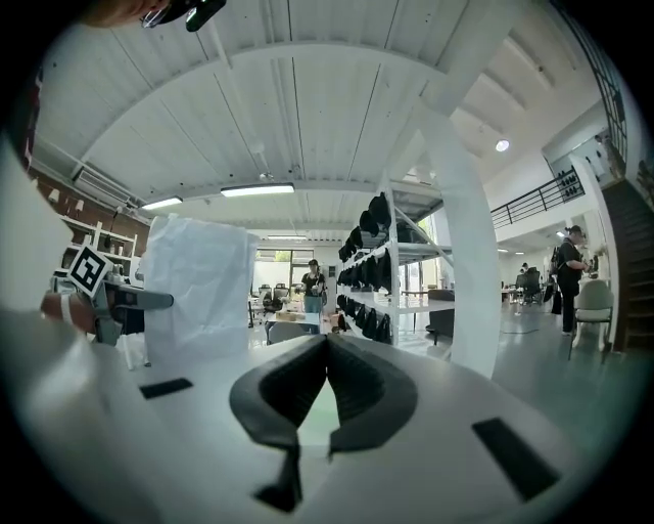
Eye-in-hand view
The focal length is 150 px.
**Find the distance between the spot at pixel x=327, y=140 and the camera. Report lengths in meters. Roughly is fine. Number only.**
1.6

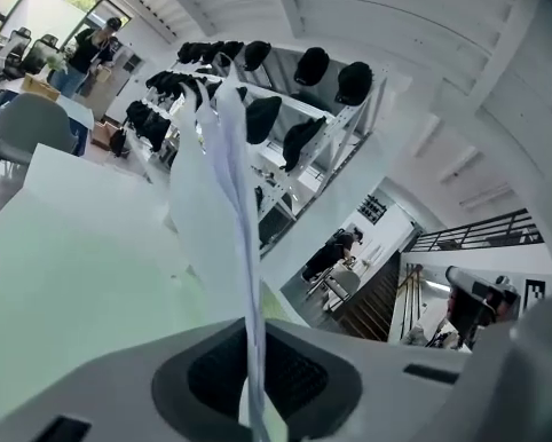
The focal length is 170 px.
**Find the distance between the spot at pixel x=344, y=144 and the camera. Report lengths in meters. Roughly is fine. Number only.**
0.9

